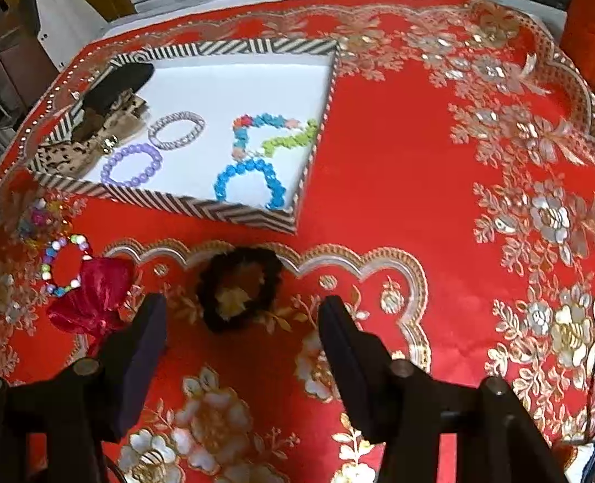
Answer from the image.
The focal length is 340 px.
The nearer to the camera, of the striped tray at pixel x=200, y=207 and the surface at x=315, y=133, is the striped tray at pixel x=200, y=207.
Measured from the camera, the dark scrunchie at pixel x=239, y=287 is 249 mm away.
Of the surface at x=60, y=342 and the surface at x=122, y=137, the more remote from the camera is the surface at x=122, y=137.
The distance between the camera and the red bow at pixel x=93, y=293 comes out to 234 mm.
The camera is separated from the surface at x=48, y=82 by 841 mm.
